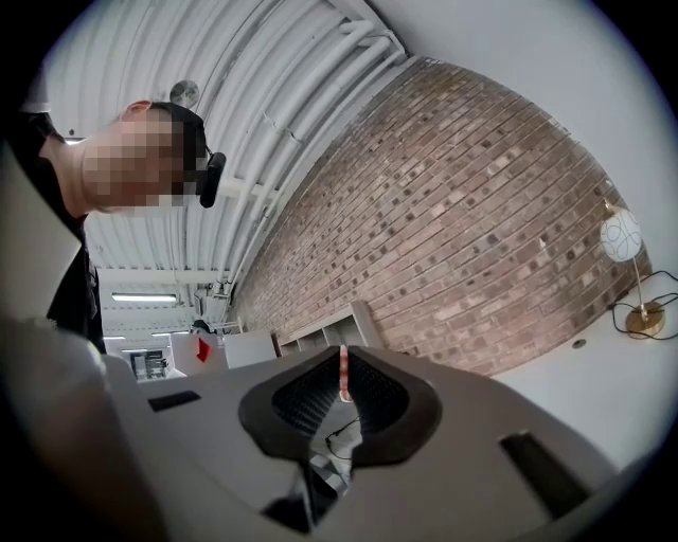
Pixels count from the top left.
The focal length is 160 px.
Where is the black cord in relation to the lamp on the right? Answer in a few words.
Next to the lamp's base
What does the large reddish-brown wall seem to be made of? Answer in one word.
Brick
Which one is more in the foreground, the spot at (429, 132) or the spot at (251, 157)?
The spot at (429, 132)
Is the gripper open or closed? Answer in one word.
Closed
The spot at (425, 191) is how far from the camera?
67.5 cm
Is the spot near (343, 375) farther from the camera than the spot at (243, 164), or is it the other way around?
The spot at (243, 164)
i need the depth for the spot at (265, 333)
156.2 cm
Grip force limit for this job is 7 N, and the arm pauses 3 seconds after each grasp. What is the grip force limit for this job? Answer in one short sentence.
The grip force limit is 7 N.
